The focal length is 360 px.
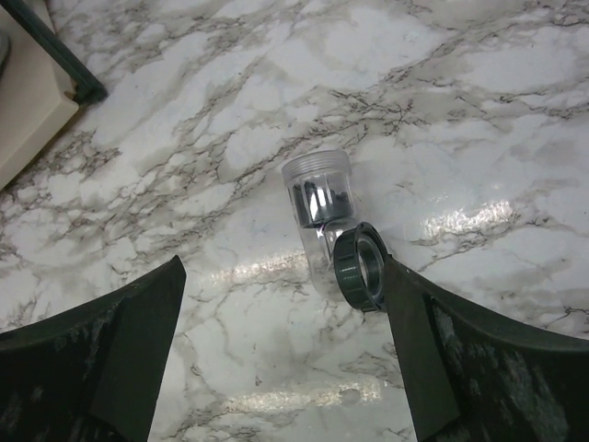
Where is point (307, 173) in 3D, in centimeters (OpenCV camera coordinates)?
(0.9, -3.9, 28.4)

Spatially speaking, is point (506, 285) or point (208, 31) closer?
point (506, 285)

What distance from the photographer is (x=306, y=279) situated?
0.329m

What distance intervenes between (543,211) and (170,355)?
362 mm

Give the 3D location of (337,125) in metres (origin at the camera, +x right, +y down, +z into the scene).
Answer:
(0.038, -0.090, 0.336)

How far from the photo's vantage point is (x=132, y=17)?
1.477 feet

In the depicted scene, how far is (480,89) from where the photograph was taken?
0.971 ft

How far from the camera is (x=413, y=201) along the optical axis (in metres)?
0.304

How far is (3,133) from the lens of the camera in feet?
1.516

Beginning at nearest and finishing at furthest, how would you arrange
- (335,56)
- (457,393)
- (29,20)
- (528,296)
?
(457,393), (528,296), (335,56), (29,20)

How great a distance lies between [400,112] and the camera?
12.47 inches

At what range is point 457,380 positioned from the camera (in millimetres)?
82

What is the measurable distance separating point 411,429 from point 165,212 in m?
0.313

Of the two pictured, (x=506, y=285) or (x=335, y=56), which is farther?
(x=335, y=56)

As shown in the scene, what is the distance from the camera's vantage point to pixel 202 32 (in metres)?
0.406

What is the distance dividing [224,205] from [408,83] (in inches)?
8.21

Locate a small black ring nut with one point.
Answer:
[359, 268]

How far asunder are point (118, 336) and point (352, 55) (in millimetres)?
323
